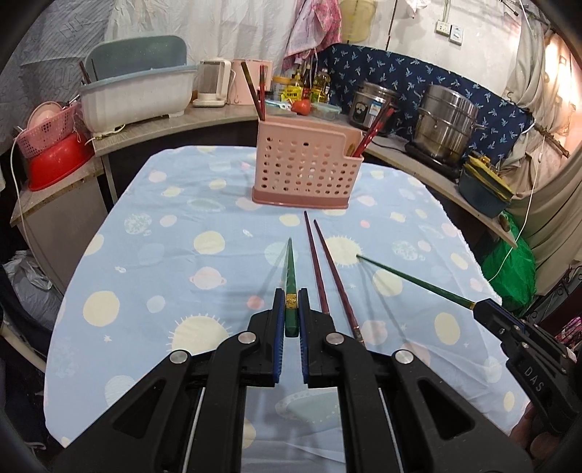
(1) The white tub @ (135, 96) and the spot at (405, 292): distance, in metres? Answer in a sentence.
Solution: Measured in 3D, the distance from the white tub @ (135, 96) to the spot at (405, 292) is 0.813 metres.
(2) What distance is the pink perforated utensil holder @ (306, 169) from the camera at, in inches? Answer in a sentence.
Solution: Measured from the camera, the pink perforated utensil holder @ (306, 169) is 14.3 inches away.
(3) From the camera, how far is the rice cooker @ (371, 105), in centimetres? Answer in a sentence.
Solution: The rice cooker @ (371, 105) sits 91.8 centimetres from the camera.
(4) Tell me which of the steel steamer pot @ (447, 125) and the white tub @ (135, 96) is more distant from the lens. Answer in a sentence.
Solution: Comparing the white tub @ (135, 96) and the steel steamer pot @ (447, 125), the more distant object is the steel steamer pot.
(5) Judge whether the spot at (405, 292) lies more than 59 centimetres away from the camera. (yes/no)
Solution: no
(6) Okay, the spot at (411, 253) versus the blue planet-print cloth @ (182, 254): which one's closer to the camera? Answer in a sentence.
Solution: Between the spot at (411, 253) and the blue planet-print cloth @ (182, 254), the one closer to the camera is the blue planet-print cloth @ (182, 254).
